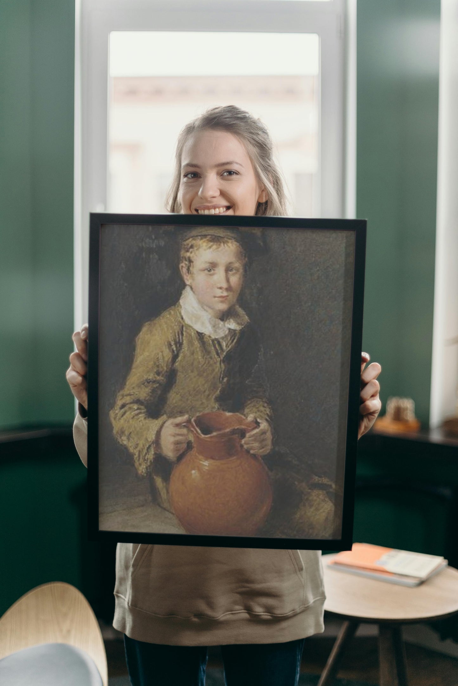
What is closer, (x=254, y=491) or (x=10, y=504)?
(x=254, y=491)

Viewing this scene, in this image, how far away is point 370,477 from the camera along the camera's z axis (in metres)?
2.33

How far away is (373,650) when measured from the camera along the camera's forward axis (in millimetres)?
2375

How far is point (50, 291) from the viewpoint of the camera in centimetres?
243

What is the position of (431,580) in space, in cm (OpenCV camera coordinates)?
(55, 65, 171)

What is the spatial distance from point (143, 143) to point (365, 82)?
899mm

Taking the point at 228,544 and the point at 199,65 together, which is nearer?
the point at 228,544

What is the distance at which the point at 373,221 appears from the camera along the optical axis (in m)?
2.46

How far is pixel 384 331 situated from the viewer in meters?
2.50

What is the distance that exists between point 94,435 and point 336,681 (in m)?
1.81

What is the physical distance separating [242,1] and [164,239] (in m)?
1.96

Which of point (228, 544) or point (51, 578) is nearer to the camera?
point (228, 544)

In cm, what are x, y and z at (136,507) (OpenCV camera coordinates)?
(-13, 23, 89)

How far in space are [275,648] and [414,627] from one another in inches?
65.9

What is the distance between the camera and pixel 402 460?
240 centimetres

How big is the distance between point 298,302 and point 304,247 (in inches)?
3.0

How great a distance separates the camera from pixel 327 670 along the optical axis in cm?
169

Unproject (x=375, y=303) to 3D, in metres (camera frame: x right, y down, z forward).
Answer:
(0.58, -0.16, 2.48)

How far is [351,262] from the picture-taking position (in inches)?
34.1

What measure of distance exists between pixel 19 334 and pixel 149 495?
5.47ft

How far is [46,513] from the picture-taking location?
2.42 m
